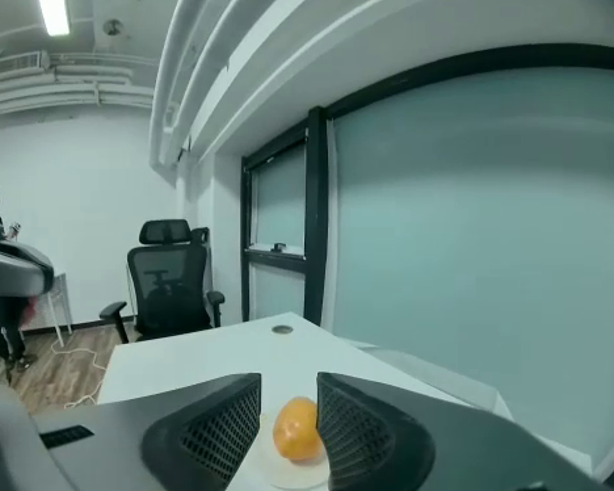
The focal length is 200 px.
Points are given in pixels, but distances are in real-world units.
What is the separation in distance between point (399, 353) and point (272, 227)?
1.222m

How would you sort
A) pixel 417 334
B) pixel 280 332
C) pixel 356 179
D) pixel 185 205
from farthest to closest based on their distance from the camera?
pixel 185 205 → pixel 356 179 → pixel 417 334 → pixel 280 332

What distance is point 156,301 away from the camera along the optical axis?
1.011 m

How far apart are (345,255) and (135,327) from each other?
1.383 metres

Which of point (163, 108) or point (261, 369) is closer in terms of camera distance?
point (261, 369)

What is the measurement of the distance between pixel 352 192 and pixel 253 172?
3.544ft

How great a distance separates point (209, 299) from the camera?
0.956m

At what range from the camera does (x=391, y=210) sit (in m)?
0.859

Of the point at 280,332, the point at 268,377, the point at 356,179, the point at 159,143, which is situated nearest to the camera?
the point at 268,377

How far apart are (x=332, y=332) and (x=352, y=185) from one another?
0.837 m

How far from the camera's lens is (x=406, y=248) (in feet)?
2.652

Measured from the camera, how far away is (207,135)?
1628 millimetres

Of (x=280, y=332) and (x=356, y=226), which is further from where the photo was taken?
(x=356, y=226)

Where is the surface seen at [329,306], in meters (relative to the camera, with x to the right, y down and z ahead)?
(0.138, 0.354, 1.119)

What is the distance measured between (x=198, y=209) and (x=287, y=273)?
135.1 cm

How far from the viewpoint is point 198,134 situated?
1583 millimetres

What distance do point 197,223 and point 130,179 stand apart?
1086 millimetres

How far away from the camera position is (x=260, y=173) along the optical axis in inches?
66.24

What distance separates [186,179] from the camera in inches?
77.72

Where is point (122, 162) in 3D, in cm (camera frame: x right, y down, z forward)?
(-218.6, -111.2, 179.0)

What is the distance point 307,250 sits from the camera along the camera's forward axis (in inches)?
44.32

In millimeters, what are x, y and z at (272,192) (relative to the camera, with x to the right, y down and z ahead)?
(-268, -423, 1543)

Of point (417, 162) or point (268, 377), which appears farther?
point (417, 162)
